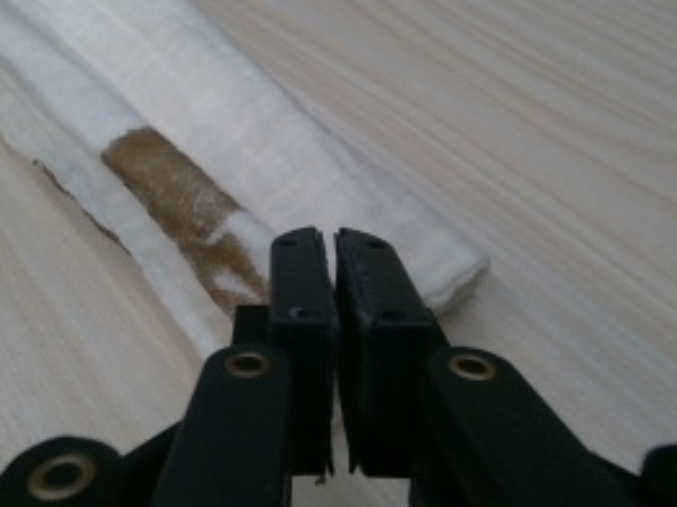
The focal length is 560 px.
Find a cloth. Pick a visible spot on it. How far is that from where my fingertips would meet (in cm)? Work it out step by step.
Where the fingertips would meet: at (315, 265), depth ≈ 11.2 cm
Cloth: at (117, 89), depth ≈ 17.0 cm
Forward = object depth − fingertip depth = 17.0 − 11.2 = 5.8 cm
Right of the fingertips ≈ -5.5 cm
Down from the fingertips ≈ -5.0 cm
Total distance = √(forward² + right² + down²) = √(5.8² + (-5.5)² + (-5.0)²) = 9.4 cm
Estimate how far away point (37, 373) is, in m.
0.138
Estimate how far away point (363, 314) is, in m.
0.075
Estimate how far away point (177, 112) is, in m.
0.163
